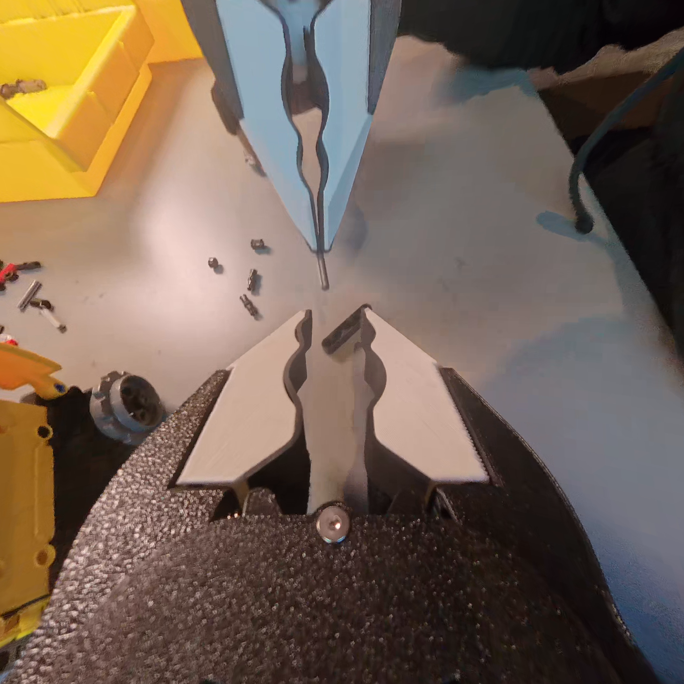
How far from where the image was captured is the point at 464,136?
0.790 ft

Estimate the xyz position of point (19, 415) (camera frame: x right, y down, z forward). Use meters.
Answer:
(-0.133, 0.030, 0.118)

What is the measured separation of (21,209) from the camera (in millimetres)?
253

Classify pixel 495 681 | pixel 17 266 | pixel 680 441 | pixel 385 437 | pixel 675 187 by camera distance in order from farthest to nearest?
pixel 17 266, pixel 675 187, pixel 680 441, pixel 385 437, pixel 495 681

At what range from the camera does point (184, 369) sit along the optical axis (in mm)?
180

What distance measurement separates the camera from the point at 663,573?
0.122 meters

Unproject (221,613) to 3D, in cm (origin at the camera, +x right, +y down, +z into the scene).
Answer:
(-1.8, 4.0, 4.2)

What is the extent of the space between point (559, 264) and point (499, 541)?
0.638 ft

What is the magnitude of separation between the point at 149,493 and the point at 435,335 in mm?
155

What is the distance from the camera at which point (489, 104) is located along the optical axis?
254 mm

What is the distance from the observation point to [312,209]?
5.67 inches

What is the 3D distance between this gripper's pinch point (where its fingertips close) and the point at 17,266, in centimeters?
26.1

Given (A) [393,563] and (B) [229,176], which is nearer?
(A) [393,563]

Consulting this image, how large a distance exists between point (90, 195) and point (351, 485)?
12.44 inches

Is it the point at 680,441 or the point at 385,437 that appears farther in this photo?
the point at 680,441

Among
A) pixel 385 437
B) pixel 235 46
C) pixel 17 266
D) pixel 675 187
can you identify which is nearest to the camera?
pixel 385 437

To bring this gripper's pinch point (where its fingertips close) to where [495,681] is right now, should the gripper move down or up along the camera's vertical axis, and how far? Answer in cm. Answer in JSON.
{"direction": "down", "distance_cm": 5.8}

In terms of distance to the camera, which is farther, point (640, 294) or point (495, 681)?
point (640, 294)

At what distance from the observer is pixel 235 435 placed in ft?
0.239

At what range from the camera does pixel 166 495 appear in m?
0.060

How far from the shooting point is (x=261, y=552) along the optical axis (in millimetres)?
48

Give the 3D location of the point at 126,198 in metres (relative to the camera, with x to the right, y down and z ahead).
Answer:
(-0.186, -0.123, 0.248)

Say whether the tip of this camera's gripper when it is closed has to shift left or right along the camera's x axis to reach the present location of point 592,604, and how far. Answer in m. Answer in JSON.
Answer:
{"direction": "right", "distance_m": 0.040}

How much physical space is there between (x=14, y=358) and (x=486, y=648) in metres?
0.182

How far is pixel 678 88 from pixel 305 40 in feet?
0.730

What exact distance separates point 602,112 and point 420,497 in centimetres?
48.8

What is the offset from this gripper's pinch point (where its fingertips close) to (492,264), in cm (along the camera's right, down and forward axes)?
(10.0, -3.7, 3.8)
